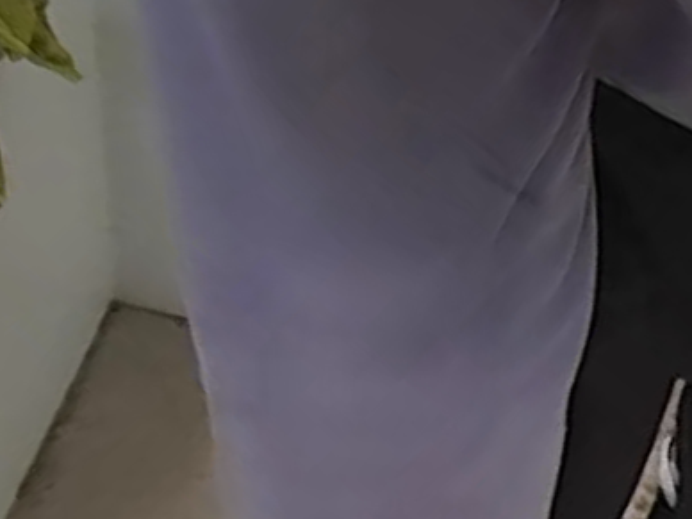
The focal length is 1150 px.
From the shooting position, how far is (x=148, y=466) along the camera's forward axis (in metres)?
1.159

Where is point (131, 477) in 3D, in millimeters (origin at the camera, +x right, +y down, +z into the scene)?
(-216, 218, 1146)

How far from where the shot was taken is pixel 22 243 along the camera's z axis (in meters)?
1.099

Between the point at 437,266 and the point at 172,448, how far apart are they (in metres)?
0.952

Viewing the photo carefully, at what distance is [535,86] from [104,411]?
99.8 cm

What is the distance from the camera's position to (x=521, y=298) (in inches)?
11.58

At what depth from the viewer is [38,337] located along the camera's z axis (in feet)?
3.876

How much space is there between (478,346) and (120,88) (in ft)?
2.854

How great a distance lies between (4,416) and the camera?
1.165 meters

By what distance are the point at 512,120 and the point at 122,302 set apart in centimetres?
108.6

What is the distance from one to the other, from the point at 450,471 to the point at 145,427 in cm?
91.0

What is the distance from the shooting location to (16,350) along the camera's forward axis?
3.802 ft

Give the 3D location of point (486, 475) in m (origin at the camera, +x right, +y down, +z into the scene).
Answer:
(0.038, 0.059, 0.322)

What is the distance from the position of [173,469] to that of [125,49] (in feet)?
1.381

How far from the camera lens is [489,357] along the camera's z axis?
29.8 cm

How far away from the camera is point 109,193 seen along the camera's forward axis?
1195 millimetres

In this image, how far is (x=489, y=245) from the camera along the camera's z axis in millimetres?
271

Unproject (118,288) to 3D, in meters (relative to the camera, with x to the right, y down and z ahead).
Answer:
(-0.257, 0.032, 1.285)
